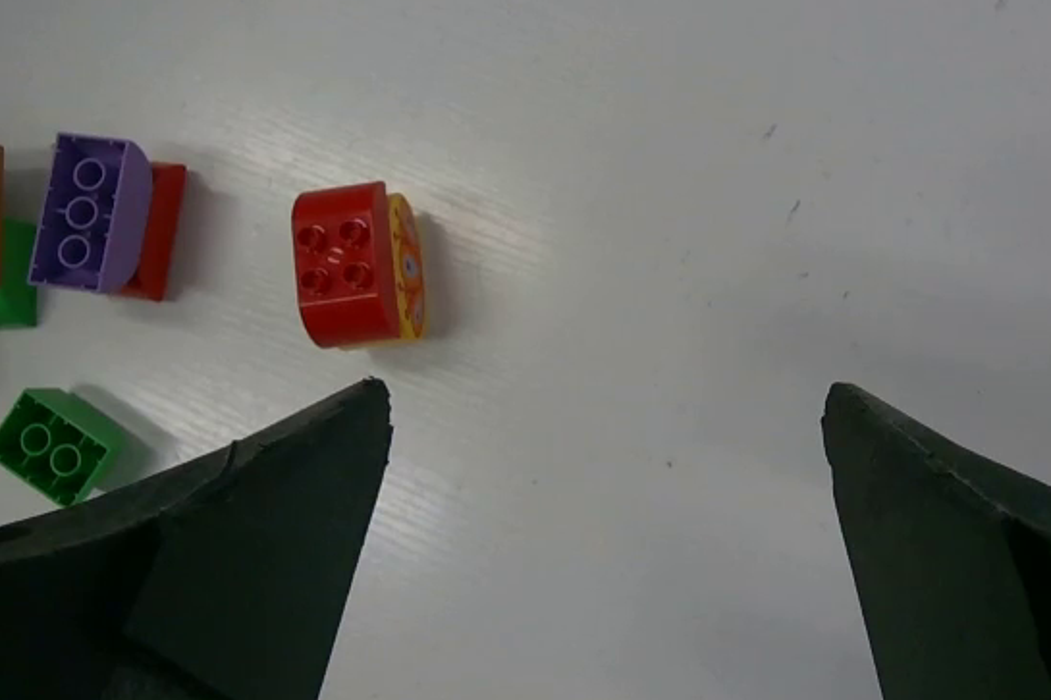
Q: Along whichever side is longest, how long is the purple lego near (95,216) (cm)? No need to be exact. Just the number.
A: 6
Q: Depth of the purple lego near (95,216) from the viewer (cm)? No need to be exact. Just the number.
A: 30
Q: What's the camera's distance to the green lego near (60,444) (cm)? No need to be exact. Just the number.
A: 32
